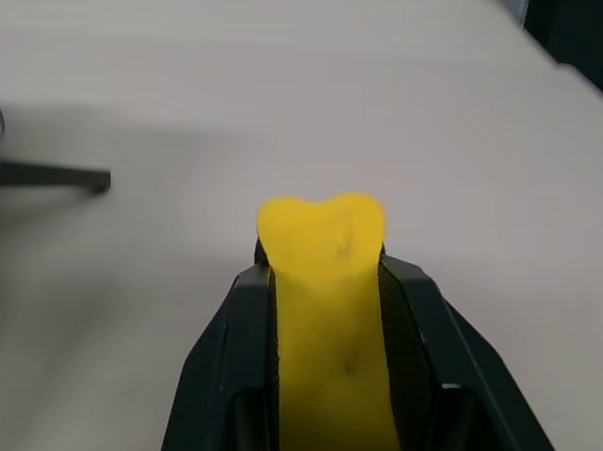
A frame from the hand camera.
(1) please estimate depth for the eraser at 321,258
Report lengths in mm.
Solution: The eraser at 321,258 sits about 97 millimetres away.
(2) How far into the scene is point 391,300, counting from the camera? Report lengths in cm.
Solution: Estimated at 8.3 centimetres.
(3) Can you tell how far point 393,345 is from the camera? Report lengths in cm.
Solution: I'd say 8.0 centimetres.
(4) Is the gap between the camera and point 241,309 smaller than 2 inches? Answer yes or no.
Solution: No.
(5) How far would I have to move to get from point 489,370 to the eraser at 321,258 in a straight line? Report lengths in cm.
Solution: Close to 4.3 centimetres.
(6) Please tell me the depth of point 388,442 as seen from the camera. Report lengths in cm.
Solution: Roughly 7.6 centimetres.
